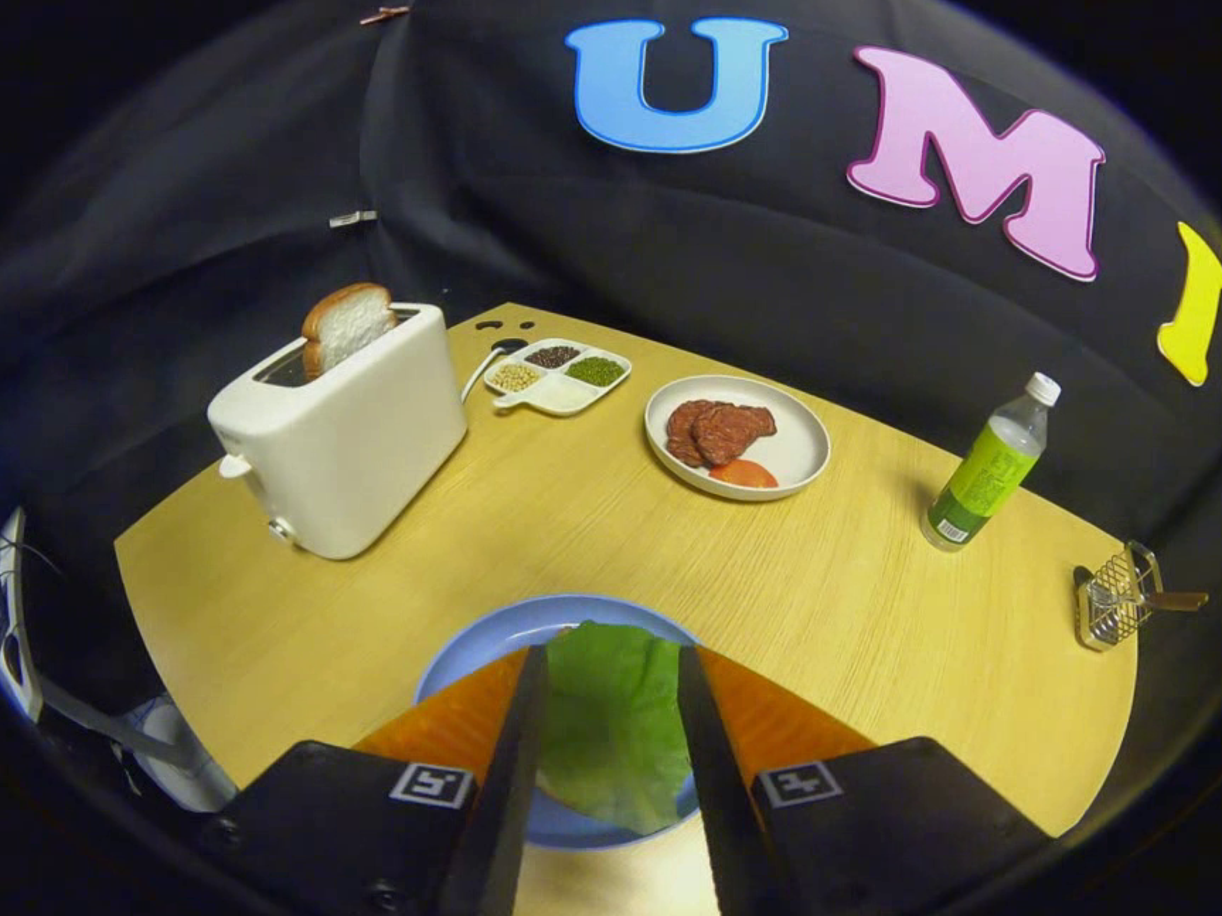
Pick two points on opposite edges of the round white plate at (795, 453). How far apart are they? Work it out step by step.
Actual size ≈ 20.6 cm
Edges: (646, 412), (826, 463)
Size in pixels = √((826 − 646)² + (463 − 412)²) = 187 px
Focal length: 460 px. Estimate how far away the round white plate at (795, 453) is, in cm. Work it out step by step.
Distance = focal length × actual size / size in pixels = 460 × 20.6 / 187 = 50.7 cm
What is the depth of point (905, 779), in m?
0.057
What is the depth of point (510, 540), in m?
0.379
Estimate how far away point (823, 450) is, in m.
0.459
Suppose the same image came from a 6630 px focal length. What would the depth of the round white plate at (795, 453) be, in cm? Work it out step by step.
Distance = focal length × actual size / size in pixels = 6630 × 20.6 / 187 = 730.4 cm
